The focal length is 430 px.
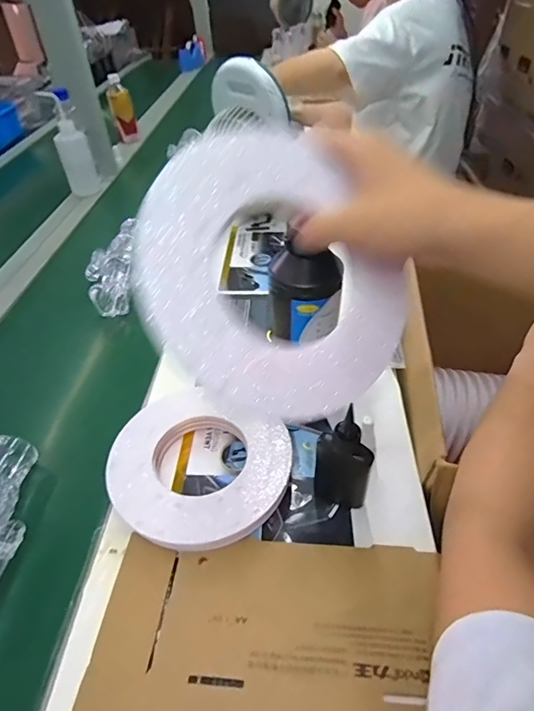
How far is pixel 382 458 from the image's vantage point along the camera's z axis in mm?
487

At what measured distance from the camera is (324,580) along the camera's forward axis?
0.40m

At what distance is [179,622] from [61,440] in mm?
286

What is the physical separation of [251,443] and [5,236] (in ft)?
4.59

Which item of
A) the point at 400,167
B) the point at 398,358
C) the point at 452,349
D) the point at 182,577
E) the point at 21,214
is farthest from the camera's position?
the point at 21,214

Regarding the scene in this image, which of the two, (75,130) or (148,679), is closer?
(148,679)

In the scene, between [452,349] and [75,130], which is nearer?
[452,349]

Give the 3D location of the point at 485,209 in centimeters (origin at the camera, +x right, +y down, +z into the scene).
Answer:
(13.7, -9.2, 26.9)

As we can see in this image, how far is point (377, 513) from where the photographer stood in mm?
449

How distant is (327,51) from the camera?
96.4 cm

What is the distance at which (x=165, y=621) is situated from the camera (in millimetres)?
374

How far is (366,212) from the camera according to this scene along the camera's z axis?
300mm

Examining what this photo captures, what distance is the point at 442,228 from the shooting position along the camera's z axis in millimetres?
284

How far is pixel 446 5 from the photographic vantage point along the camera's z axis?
3.637 ft

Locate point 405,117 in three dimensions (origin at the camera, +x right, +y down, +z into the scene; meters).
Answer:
(0.366, -0.628, 1.136)

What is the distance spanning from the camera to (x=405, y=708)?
12.80 inches

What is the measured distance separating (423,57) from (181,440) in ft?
3.56

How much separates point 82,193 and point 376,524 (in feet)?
3.45

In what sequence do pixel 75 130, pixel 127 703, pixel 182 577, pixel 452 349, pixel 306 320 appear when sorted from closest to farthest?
pixel 127 703
pixel 182 577
pixel 306 320
pixel 452 349
pixel 75 130

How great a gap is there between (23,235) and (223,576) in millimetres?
1512

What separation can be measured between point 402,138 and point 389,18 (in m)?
0.27

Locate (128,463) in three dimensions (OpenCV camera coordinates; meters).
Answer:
(-0.145, 0.114, 0.451)

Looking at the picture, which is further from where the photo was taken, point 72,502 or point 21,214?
point 21,214
